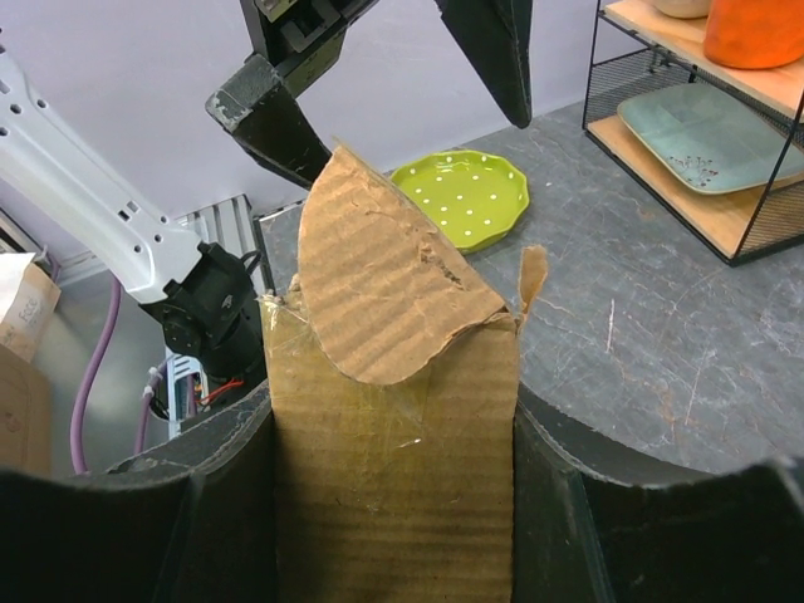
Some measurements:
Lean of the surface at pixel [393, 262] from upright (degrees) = 63
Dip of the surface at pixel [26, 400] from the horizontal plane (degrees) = 89
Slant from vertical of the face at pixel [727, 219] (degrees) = 88
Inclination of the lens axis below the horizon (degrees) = 49
